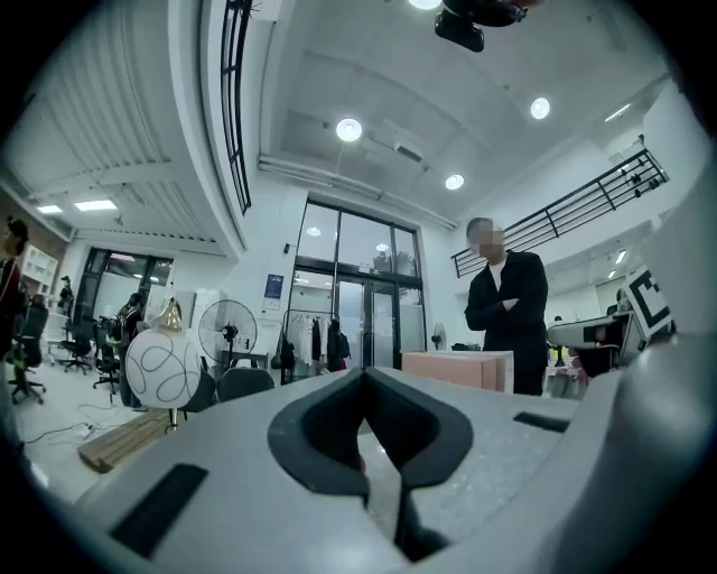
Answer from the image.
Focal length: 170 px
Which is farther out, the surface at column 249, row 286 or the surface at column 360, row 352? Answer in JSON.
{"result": "surface at column 360, row 352"}
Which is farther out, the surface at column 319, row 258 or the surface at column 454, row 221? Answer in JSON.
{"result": "surface at column 454, row 221"}
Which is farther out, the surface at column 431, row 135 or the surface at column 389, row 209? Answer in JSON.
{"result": "surface at column 389, row 209"}
